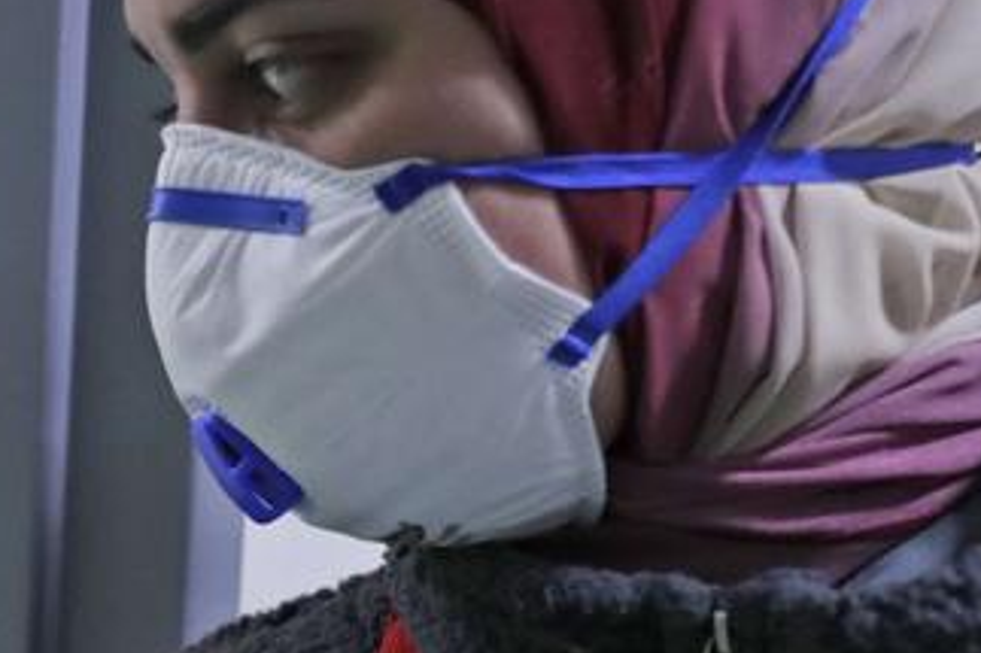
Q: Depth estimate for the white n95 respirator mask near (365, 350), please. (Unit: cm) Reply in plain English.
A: The range from the camera to the white n95 respirator mask near (365, 350) is 68.0 cm.
